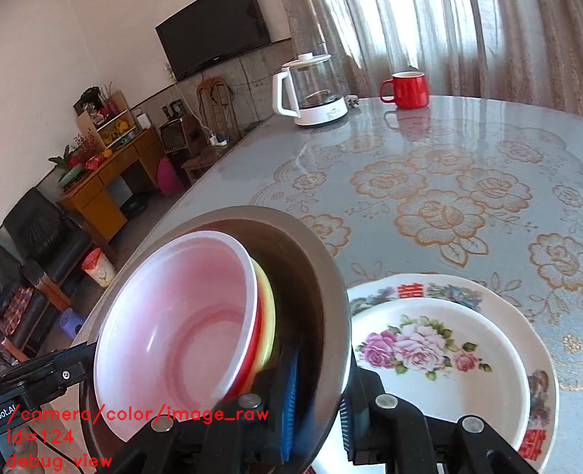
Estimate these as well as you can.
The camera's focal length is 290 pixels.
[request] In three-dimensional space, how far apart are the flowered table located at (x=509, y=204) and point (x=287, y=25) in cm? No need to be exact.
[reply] 193 cm.
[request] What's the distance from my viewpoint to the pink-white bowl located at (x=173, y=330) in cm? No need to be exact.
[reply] 16 cm.
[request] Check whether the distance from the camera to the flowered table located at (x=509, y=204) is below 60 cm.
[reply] Yep.
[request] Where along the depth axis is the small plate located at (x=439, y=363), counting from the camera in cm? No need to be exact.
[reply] 17 cm.
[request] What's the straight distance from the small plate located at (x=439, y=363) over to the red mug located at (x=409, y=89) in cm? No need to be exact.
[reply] 62 cm.
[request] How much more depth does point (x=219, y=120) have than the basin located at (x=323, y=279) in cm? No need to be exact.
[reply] 212 cm.
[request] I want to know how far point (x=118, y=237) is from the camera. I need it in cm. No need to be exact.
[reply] 251 cm.
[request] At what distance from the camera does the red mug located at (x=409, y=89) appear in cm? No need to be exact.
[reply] 57 cm.
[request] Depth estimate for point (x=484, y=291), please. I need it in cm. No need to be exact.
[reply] 17 cm.
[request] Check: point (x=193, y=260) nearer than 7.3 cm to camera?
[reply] Nope.
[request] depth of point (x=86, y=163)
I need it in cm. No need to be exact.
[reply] 223 cm.
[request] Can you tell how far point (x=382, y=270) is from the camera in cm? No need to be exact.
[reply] 27 cm.
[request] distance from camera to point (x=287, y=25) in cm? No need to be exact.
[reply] 156 cm.
